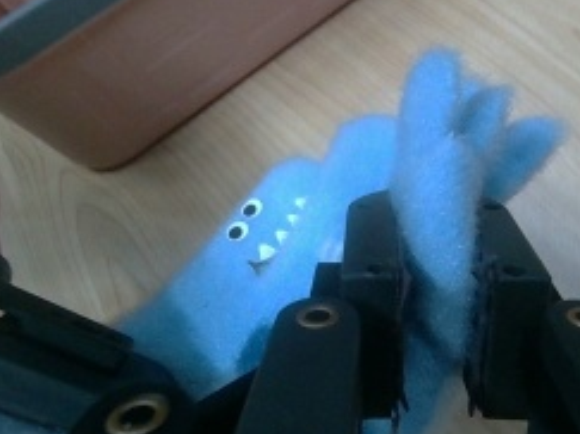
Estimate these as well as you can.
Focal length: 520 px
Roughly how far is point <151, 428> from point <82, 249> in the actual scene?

Approx. 21.5 centimetres

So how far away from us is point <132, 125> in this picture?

Approx. 25.6 centimetres

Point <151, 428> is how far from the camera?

Approx. 5.9 centimetres

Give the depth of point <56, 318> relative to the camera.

Approx. 9.9 centimetres

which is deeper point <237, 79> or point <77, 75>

Point <237, 79>

